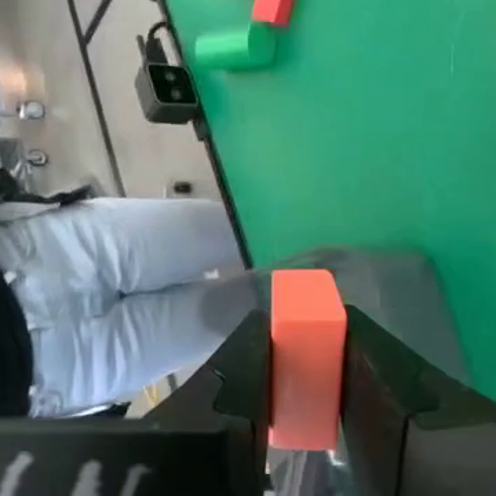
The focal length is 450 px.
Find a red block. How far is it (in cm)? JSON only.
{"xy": [307, 312], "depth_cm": 9.2}
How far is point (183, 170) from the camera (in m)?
1.75
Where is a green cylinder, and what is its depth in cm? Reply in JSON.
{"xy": [237, 48], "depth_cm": 32.0}
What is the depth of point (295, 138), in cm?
33.1
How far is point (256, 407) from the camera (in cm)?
6.2
